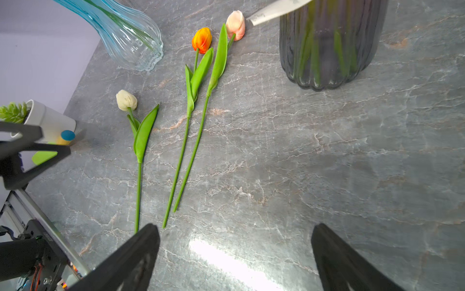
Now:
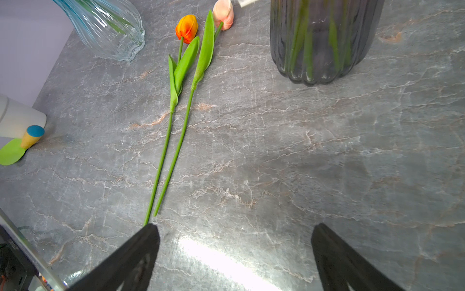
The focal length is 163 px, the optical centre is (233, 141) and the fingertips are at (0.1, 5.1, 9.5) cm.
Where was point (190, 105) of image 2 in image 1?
[205, 110]
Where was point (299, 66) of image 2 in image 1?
[307, 73]
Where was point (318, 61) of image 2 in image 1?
[325, 68]
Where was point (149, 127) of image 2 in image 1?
[167, 131]
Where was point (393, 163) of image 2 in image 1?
[399, 163]
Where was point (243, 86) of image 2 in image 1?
[254, 92]
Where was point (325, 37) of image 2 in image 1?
[331, 44]
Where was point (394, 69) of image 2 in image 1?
[400, 73]
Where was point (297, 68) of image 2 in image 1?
[305, 75]
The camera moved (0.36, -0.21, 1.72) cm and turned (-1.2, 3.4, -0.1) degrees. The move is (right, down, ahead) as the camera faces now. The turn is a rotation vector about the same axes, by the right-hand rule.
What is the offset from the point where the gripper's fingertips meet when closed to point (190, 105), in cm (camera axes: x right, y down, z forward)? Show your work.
In image 1: (205, 110)
Lens distortion: small
Corrected for the turn = (205, 110) rotated by (1.2, -3.4, 0.1) degrees = (195, 106)
Shift in x = 195 − 190 = 5 px, too small to triangulate
Depth by eye ≈ 24.8 cm
Right of the camera ≈ -6.6 cm
Down from the camera ≈ -5.1 cm
Offset = (right, down, depth) − fingertips = (-6.6, -5.1, 24.8) − (0.1, 5.1, 9.5) = (-6.7, -10.2, 15.3) cm
Between the fingers? no
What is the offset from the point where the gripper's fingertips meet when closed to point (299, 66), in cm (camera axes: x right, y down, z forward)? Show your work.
In image 1: (307, 73)
Lens distortion: small
Corrected for the turn = (307, 73) rotated by (1.2, -3.4, 0.1) degrees = (296, 71)
Shift in y = 71 − 66 = 5 px, too small to triangulate
Depth by eye ≈ 17.1 cm
Right of the camera ≈ 6.9 cm
Down from the camera ≈ -7.3 cm
Offset = (right, down, depth) − fingertips = (6.9, -7.3, 17.1) − (0.1, 5.1, 9.5) = (6.8, -12.4, 7.6) cm
Between the fingers? no
